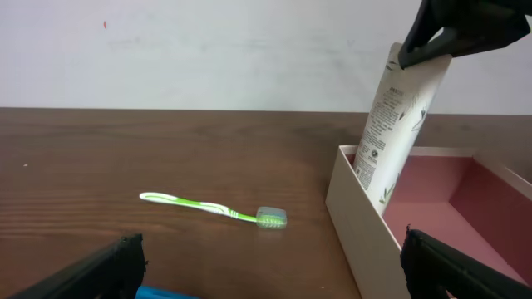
1. Is the white tube's pixel x-coordinate less than half the image width?
no
2. To hold on to the white tube for as long as possible while panning, which way should the camera go, left or right?
right
